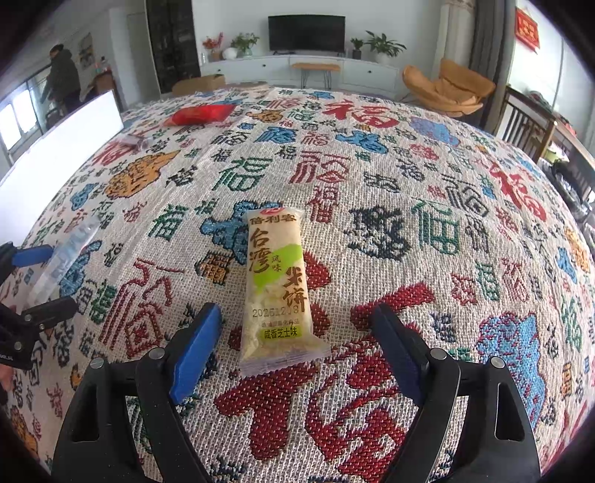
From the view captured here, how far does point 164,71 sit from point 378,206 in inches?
142.37

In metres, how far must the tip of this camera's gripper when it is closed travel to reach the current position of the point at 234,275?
0.042

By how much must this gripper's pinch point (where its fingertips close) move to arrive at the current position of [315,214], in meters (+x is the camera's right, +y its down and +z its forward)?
(0.013, -0.059, 0.032)

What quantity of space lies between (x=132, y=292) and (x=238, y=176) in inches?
5.15

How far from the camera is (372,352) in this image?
0.338ft

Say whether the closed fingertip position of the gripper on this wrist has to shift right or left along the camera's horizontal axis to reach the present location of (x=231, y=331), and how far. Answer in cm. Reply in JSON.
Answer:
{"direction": "left", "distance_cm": 3.5}

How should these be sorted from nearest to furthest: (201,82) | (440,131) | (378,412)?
(378,412)
(440,131)
(201,82)

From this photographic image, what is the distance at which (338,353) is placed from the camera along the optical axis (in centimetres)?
10.4

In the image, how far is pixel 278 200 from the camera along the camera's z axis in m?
0.168

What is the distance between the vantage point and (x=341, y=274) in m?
0.132

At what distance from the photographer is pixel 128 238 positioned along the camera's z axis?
15.1 centimetres

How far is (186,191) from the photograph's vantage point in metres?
0.182

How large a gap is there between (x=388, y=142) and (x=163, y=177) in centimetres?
25.2

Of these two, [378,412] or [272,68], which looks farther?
[272,68]

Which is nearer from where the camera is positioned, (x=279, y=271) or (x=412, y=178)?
(x=279, y=271)

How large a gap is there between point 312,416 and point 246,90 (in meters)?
0.518

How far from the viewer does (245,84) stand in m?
2.097

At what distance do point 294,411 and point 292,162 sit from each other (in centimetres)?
19.4

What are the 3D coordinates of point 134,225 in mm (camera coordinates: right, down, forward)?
(-136, -17, 160)

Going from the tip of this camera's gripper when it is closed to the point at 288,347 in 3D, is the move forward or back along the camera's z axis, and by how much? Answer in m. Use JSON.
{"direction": "back", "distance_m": 0.032}

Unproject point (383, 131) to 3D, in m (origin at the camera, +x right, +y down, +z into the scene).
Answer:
(0.116, -0.150, 0.259)

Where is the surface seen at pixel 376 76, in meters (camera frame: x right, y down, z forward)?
(0.865, -1.788, 1.825)

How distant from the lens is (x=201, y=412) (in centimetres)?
8.2

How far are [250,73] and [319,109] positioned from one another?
2.613 metres

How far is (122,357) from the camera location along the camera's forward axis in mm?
94

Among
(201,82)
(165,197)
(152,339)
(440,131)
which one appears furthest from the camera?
(201,82)

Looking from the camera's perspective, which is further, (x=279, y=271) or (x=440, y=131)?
(x=440, y=131)
